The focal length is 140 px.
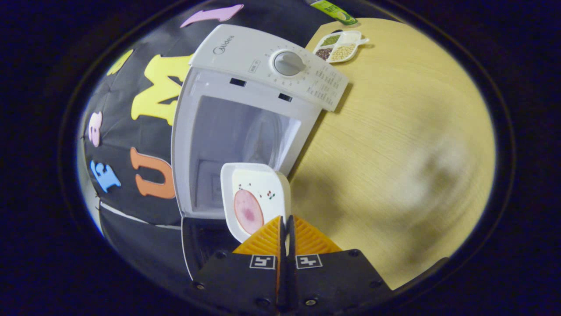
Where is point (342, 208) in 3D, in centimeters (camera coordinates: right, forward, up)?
(9.7, 19.5, -8.4)

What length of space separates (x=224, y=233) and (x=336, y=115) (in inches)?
13.91

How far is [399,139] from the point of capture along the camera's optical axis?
13.1cm

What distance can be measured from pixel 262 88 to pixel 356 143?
165 mm

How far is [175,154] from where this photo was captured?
17.3cm

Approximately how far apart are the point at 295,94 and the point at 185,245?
0.346m

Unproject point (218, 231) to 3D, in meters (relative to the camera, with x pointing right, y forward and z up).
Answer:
(-0.139, 0.250, -0.175)

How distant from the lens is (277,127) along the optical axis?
0.314m

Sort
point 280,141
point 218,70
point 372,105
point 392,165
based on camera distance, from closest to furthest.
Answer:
point 218,70
point 392,165
point 372,105
point 280,141

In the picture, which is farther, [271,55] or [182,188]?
[182,188]

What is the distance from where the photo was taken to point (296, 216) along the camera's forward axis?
0.134 m

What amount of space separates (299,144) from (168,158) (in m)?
0.557

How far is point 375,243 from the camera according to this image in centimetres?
13.1

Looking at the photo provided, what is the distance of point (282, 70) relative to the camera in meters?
0.132

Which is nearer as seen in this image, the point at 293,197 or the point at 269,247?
the point at 269,247

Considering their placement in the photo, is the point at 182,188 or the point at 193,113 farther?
the point at 182,188

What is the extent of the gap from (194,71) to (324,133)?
0.240m

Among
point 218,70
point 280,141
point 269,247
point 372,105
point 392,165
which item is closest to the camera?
point 269,247

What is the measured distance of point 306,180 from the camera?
0.276 metres

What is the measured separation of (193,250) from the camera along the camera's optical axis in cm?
17.0

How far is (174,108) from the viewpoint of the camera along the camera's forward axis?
1.254 ft

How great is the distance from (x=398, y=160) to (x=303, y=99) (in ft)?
0.574

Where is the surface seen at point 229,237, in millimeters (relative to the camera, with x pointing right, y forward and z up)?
(-112, 248, -186)
